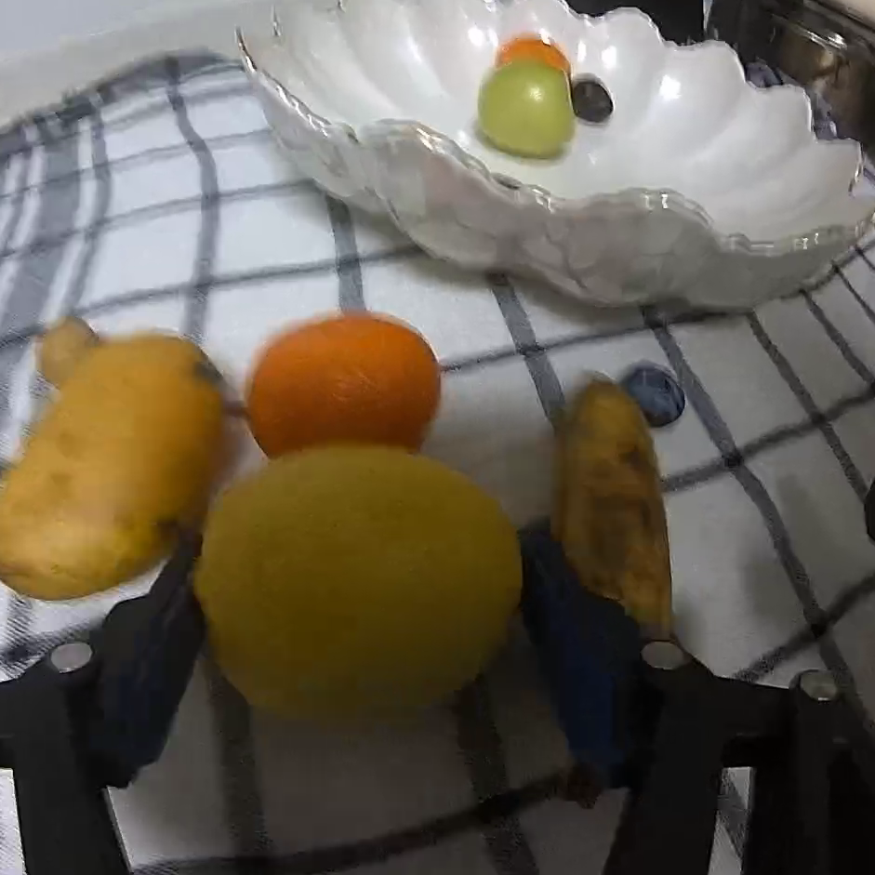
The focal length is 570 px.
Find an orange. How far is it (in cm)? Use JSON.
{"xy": [345, 382], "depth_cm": 12.6}
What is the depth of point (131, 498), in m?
0.11
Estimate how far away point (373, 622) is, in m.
0.08
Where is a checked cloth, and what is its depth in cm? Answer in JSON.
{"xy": [280, 215], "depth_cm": 23.0}
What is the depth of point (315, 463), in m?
0.10
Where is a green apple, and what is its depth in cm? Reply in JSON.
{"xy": [526, 108], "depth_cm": 22.4}
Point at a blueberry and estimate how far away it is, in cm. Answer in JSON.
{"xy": [652, 393], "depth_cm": 15.4}
